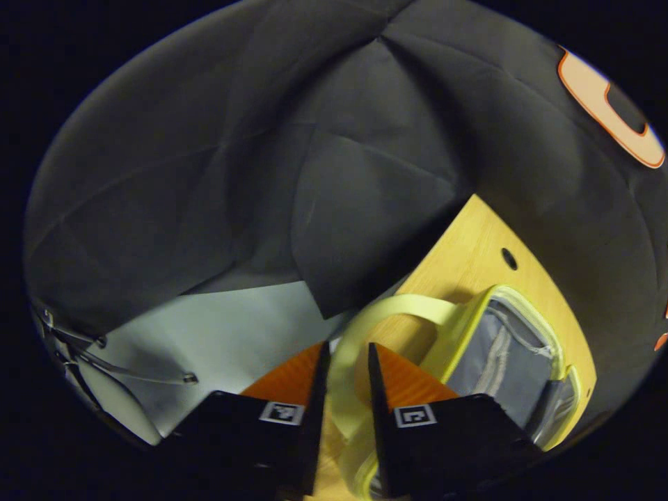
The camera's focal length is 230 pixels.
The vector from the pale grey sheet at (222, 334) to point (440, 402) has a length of 78.3 cm.
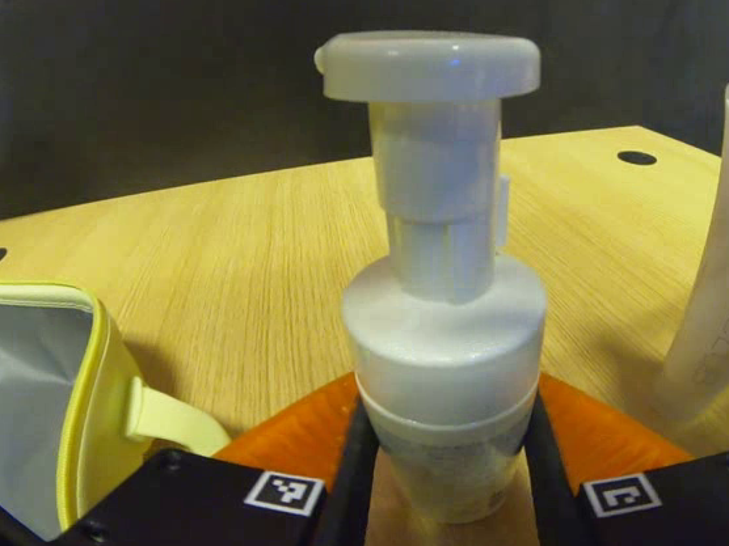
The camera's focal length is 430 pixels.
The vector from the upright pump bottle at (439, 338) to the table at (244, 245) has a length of 32.9 cm.
